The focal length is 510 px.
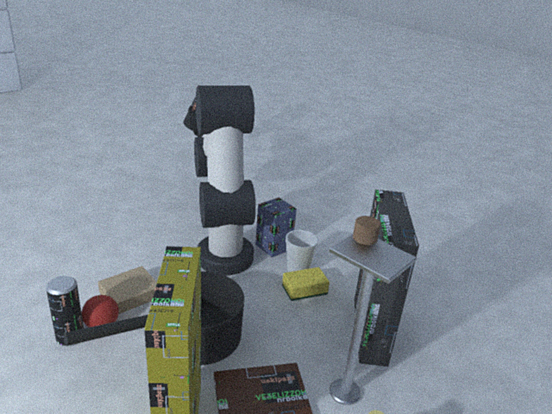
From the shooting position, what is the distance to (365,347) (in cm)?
96.4

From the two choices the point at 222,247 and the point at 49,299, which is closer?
the point at 49,299

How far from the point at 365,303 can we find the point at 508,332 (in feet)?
1.566

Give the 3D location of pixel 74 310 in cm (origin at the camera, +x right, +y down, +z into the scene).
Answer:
(-37.3, 19.3, 93.9)

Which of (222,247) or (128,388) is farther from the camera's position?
(222,247)

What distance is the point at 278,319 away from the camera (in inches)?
42.47

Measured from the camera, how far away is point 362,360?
3.221 ft

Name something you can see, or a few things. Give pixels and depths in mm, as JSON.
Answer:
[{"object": "box", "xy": [129, 288], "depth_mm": 1084}, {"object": "can", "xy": [64, 306], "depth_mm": 920}]

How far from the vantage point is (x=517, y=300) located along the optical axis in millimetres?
1195

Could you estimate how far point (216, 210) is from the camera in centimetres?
112.0

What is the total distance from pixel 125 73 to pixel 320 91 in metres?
0.997

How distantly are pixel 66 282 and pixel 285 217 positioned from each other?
1.715 feet

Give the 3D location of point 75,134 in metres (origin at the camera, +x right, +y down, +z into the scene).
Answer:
(-0.735, -0.264, 1.857)

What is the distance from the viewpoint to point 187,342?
2.020 feet

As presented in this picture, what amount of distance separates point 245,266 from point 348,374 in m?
0.408

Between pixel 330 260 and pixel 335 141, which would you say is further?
pixel 335 141

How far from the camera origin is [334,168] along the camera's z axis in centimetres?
176.5

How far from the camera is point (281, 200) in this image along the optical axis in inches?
50.46
